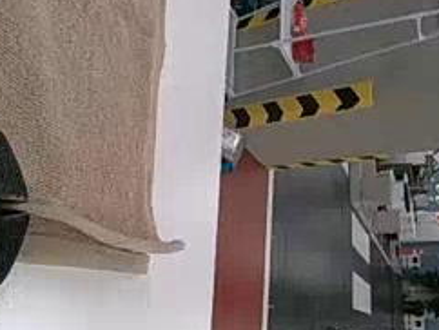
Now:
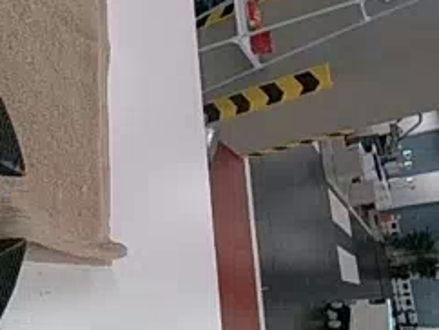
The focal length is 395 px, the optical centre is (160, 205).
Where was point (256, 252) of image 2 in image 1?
[268, 267]
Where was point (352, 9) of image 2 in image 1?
[406, 26]
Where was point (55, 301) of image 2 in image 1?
out of view
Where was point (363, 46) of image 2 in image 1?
[412, 66]
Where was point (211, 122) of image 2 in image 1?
[239, 127]
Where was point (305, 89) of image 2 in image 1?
[343, 105]
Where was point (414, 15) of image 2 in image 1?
out of view
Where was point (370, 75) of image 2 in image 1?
[416, 98]
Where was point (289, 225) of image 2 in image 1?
[306, 244]
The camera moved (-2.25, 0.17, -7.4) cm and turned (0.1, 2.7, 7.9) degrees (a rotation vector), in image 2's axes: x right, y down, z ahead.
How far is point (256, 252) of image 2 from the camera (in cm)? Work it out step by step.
Match in image 1: (268, 267)
Lens distortion: small
With the camera's turn undone = (268, 267) rotated by (-0.1, -2.7, -7.9) degrees = (256, 253)
Disparity in y = 253 - 252 = 1 px, too small to triangulate
Depth by eye ≈ 300.1 cm
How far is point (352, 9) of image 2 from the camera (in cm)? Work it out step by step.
Match in image 1: (406, 26)
Lens distortion: small
With the camera's turn undone = (406, 26) rotated by (-0.1, -2.7, -7.9) degrees = (355, 1)
Disparity in y = 1 - 9 = -8 px, too small to triangulate
Depth by eye ≈ 198.5 cm
